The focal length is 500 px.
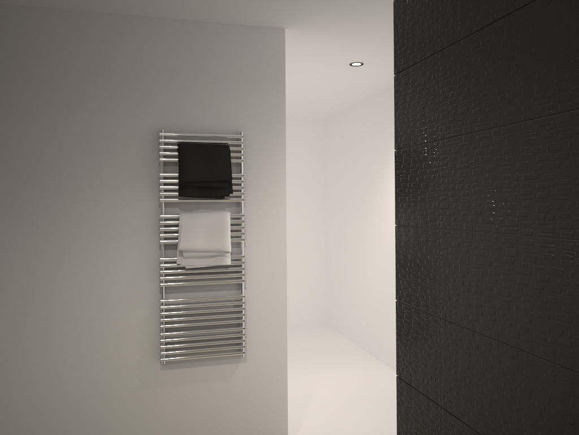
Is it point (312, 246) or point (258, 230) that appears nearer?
point (258, 230)

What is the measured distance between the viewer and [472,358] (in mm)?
1426

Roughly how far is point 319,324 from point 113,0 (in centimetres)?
460

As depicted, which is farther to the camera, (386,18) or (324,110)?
(324,110)

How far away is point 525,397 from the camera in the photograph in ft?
4.01

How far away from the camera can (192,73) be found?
284cm

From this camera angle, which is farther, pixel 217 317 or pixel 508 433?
pixel 217 317

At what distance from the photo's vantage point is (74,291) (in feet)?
8.74

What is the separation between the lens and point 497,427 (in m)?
1.32

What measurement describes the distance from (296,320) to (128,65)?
4.13 m

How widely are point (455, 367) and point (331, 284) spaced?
452 centimetres

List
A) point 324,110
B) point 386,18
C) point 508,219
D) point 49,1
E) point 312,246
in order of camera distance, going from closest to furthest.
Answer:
1. point 508,219
2. point 49,1
3. point 386,18
4. point 324,110
5. point 312,246

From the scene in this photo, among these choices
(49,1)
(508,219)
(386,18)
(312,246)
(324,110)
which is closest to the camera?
(508,219)

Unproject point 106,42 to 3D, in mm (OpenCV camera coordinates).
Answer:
(-994, -855, 2714)

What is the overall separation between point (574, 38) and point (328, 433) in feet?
9.49

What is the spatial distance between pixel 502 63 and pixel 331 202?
472cm

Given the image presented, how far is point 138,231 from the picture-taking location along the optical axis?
275cm

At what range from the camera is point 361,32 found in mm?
3050

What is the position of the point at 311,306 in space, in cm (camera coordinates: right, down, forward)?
(27, 130, 616)

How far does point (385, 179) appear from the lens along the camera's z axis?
15.1ft

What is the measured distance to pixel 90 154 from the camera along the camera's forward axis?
2.69 meters

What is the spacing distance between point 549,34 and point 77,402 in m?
2.72

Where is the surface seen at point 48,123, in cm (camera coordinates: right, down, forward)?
(-127, -41, 264)
